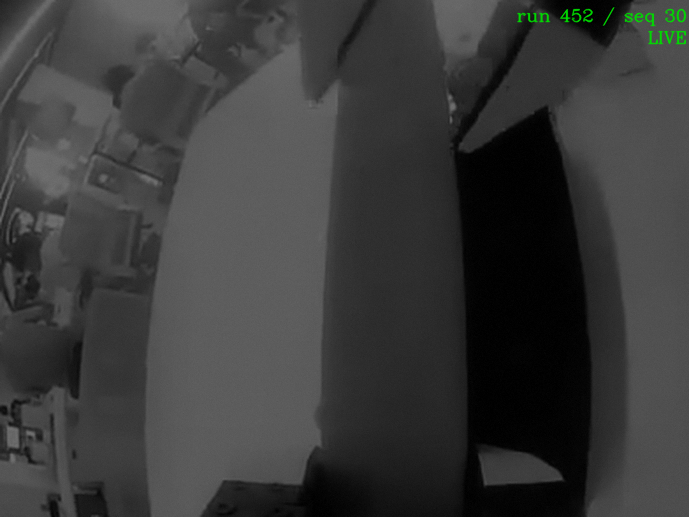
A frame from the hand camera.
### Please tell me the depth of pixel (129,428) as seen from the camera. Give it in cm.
The camera is 72.0 centimetres from pixel (129,428).

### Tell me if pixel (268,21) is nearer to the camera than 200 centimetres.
Nope

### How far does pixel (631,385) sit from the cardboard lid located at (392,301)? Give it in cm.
Best guess: 22.9 centimetres.

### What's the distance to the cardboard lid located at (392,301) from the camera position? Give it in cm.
9.6 centimetres or so.

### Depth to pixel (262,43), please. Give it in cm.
That's 274.4 centimetres.

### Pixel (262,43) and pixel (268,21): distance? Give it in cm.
Around 22.1 centimetres.

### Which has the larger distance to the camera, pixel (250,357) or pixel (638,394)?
The farther one is pixel (250,357).

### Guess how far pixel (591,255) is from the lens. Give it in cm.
Somewhere near 24.5 centimetres.

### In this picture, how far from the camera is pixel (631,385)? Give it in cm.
Depth: 19.6 centimetres.

